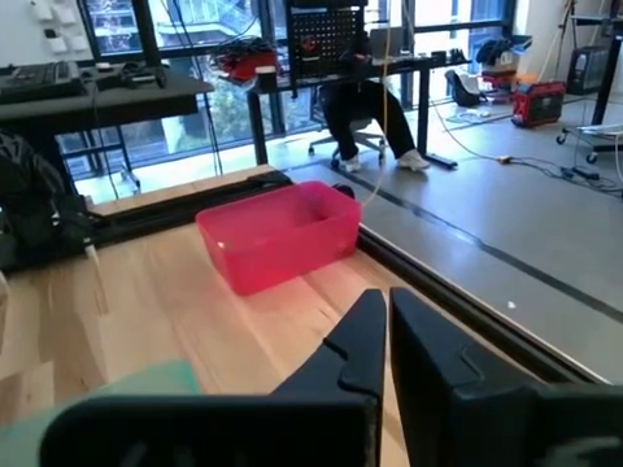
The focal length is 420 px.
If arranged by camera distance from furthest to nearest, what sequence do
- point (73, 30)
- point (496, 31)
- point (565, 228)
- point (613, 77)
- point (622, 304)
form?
point (496, 31)
point (613, 77)
point (73, 30)
point (565, 228)
point (622, 304)

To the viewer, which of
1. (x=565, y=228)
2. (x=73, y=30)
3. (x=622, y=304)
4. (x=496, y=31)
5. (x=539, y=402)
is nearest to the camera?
(x=539, y=402)

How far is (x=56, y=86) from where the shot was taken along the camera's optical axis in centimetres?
92.1

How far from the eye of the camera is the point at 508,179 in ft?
9.322

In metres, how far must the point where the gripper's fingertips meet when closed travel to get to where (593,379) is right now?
0.324

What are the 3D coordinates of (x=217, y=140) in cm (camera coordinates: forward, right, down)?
(356.9, -77.4, -77.3)

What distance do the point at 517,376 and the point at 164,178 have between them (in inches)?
132.84

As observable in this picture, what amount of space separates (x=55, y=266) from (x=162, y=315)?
0.219 m

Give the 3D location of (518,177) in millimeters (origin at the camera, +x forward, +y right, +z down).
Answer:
(2871, 1474, -401)

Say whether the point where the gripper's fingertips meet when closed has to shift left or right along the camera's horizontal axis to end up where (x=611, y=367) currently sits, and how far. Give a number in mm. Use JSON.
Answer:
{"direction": "right", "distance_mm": 1022}

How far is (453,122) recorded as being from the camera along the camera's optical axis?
415.9 centimetres

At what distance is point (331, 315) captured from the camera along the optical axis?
17.79 inches

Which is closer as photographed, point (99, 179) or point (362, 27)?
point (362, 27)

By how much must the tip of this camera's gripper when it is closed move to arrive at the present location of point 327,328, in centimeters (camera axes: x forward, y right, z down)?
(32.8, -0.2, 8.0)

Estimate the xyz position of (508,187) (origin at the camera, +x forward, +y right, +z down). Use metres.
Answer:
(2.735, 1.330, -0.311)

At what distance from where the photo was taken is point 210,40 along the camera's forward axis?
3.301 m

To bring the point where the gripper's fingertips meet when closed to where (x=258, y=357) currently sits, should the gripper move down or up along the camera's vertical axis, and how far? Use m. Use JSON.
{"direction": "down", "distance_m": 0.101}

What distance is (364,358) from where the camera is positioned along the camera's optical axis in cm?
6.7

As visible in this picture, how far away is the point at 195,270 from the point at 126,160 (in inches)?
120.62

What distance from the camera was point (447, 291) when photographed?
44.7cm

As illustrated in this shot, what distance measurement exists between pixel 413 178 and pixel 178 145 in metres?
1.908

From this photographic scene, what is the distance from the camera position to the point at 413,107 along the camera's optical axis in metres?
3.700

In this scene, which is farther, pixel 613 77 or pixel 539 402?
pixel 613 77

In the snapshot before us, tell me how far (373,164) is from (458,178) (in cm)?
70.4

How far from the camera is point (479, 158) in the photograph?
3239 mm

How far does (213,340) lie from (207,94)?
0.732 m

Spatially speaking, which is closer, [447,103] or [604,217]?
[604,217]
